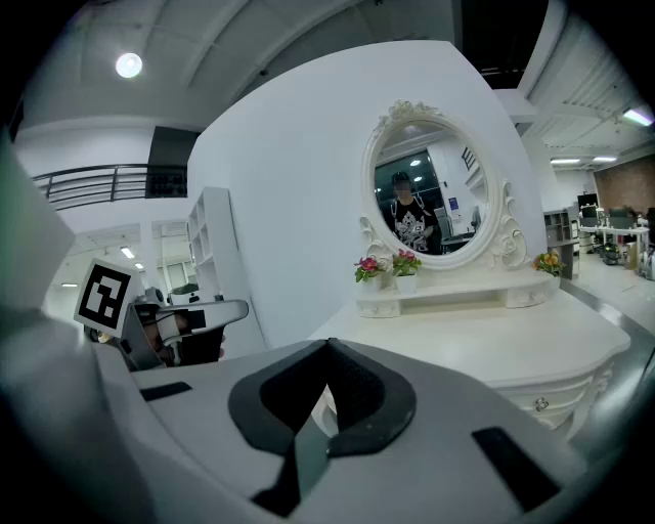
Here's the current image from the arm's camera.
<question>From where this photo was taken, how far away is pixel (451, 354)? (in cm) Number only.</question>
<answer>28.8</answer>
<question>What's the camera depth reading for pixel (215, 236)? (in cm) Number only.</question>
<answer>113.5</answer>
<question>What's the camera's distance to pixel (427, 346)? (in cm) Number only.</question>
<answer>34.8</answer>
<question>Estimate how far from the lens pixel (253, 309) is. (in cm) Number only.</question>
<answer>132.7</answer>
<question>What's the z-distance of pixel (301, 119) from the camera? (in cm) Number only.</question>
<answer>73.0</answer>
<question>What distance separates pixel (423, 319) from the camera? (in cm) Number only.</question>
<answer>46.1</answer>
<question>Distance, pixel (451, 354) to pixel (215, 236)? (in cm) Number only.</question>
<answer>158.6</answer>
